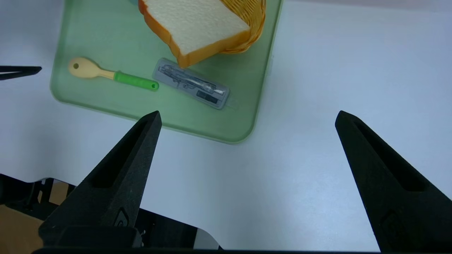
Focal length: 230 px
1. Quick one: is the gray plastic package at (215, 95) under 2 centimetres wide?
No
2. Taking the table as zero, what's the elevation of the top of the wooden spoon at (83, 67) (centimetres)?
Around 2.2 centimetres
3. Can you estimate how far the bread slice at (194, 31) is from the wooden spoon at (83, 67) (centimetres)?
Around 23.4 centimetres
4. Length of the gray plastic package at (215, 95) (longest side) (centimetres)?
Around 12.6 centimetres
